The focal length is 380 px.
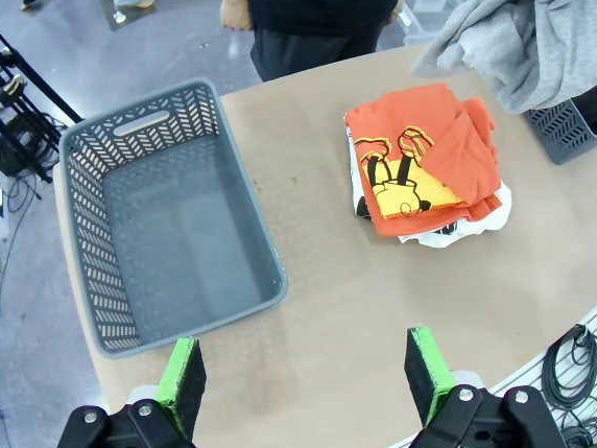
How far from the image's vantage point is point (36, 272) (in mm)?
1333

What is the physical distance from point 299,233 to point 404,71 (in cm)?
36.1

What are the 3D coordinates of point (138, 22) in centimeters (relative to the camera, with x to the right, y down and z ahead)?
(-89.5, -112.1, 176.4)

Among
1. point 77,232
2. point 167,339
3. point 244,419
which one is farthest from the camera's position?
point 244,419

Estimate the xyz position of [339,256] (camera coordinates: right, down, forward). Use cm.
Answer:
(5.8, 4.5, 52.5)

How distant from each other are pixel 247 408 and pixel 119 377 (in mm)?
186

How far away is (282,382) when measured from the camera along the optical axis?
470 mm

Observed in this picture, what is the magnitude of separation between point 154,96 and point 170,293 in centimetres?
26.6

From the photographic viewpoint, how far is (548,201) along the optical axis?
1.862 ft

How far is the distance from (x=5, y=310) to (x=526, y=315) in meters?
1.829

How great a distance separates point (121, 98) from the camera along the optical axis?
5.250ft

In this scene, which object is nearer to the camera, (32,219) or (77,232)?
(77,232)

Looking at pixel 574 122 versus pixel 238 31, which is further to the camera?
pixel 238 31

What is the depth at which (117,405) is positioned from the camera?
1.462ft

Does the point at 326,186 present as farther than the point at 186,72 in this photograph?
No

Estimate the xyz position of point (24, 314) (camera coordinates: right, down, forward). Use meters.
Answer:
(-1.166, 0.389, 1.273)

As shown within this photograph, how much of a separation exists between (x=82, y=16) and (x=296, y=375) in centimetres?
237.6

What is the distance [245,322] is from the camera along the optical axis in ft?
1.615

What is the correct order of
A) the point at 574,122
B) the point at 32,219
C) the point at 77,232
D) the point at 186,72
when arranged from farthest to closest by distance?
1. the point at 186,72
2. the point at 32,219
3. the point at 574,122
4. the point at 77,232

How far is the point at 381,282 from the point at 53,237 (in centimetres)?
145.4

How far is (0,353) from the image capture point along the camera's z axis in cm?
120.8

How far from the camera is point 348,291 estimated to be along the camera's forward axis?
510 mm

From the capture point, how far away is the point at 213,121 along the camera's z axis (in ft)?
1.762
